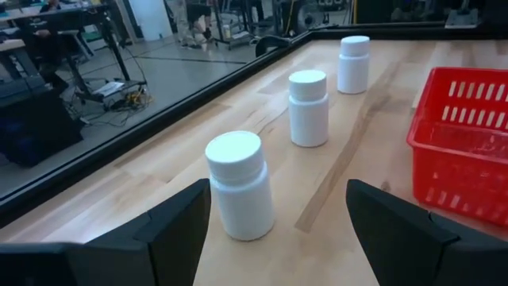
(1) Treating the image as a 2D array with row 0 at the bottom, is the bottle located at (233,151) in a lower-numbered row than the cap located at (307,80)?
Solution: Yes
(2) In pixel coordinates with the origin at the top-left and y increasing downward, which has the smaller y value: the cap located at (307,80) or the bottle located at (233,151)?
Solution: The cap
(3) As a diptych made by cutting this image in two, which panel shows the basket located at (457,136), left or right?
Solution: Right
